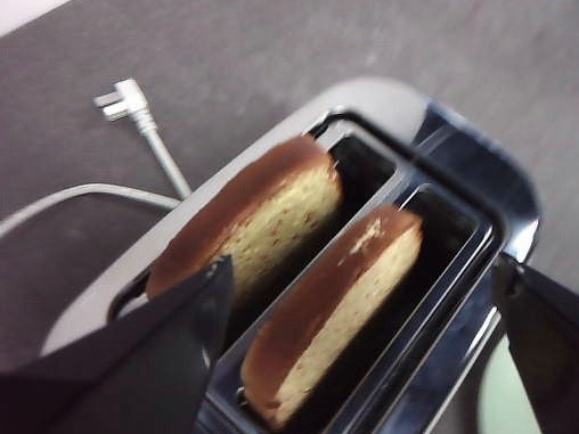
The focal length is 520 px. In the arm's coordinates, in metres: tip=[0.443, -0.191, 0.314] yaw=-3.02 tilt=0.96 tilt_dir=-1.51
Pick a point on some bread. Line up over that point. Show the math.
Bread: at (328, 305)
Spot straight below the gripper: (341, 379)
Gap right in the picture ≈ -0.008 m
Gap up in the picture ≈ 0.016 m
Picture right, in the arm's axes = (cos(yaw), sin(yaw)) = (cos(-3.02), sin(-3.02)) = (-0.993, -0.121)
Picture up, in the arm's axes = (-sin(yaw), cos(yaw)) = (0.121, -0.993)
Move = gap right × picture right + gap up × picture up = -0.008 × (-0.993, -0.121) + 0.016 × (0.121, -0.993) = (0.010, -0.015) m
New position = tip + move = (0.443, -0.191) + (0.010, -0.015) = (0.453, -0.206) m
Length of the move = √(0.010² + (-0.015)²) = 0.018 m
Lined up before moving (within 0.02 m)? 0.018 < 0.02, so yes
